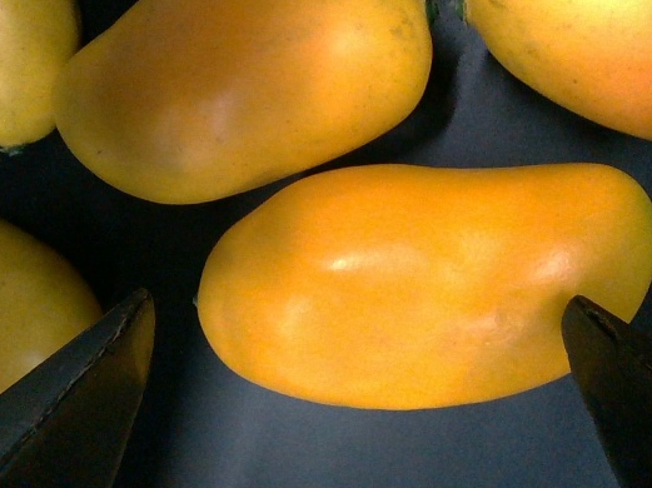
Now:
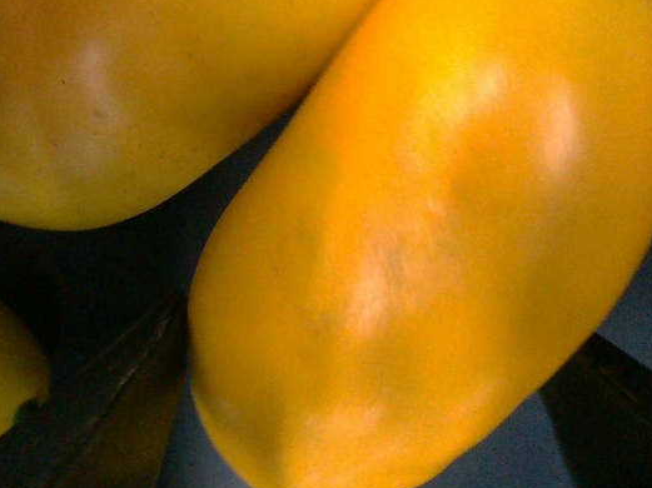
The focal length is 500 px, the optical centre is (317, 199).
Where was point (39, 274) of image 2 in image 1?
[106, 244]
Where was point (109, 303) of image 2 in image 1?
[160, 272]
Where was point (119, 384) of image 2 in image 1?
on the gripper
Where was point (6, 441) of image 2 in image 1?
on the gripper
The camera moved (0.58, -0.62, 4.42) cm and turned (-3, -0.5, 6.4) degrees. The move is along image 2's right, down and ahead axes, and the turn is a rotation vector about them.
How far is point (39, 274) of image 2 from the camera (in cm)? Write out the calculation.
Match in image 1: (106, 244)
Lens distortion: small
Corrected for the turn = (106, 244) rotated by (3, 0.5, -6.4) degrees = (117, 240)
Parallax in x = 117 − 39 = 78 px
Pixels from centre = 117 − 317 = -200 px
Depth = (focal length × move right − pixels from centre × move ahead) / parallax = (500 × 0.58 − (-200) × 4.42) / 78 = (290 − (-884)) / 78 = 1174 / 78 = 15.1 cm
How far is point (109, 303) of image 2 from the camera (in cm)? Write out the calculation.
Match in image 1: (160, 272)
Lens distortion: small
Corrected for the turn = (160, 272) rotated by (3, 0.5, -6.4) degrees = (173, 262)
Parallax in x = 173 − 109 = 64 px
Pixels from centre = 173 − 317 = -144 px
Depth = (focal length × move right − pixels from centre × move ahead) / parallax = (500 × 0.58 − (-144) × 4.42) / 64 = (290 − (-636.48)) / 64 = 926.48 / 64 = 14.5 cm
